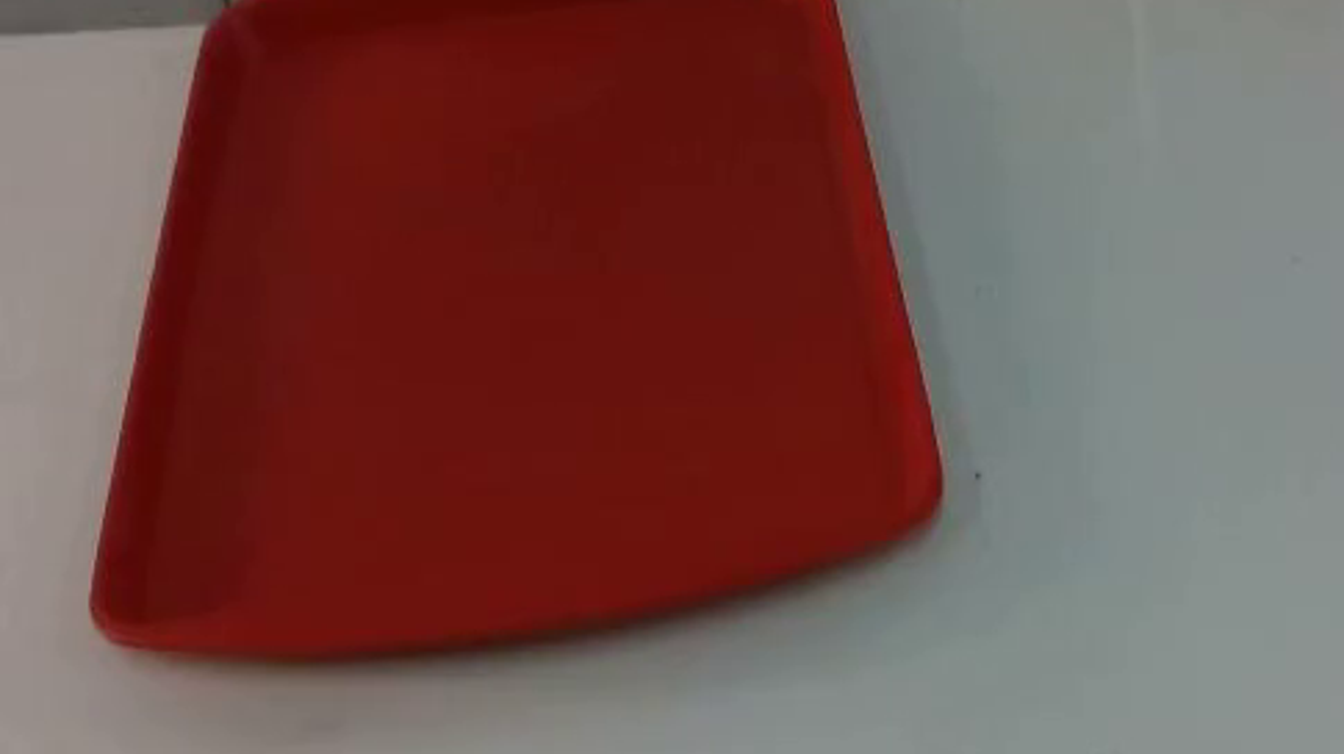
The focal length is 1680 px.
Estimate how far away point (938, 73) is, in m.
0.667
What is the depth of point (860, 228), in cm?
60.0
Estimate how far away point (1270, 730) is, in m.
0.460
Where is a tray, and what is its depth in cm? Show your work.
Position in the image: (502, 264)
Opposite edges: (143, 334), (882, 215)
Span in pixels = √((882 - 143)² + (334 - 215)²) = 749 px
Physical span ≈ 25.5 cm
Depth = focal length × physical span / span in pixels = 1680 × 25.5 / 749 = 57.2 cm
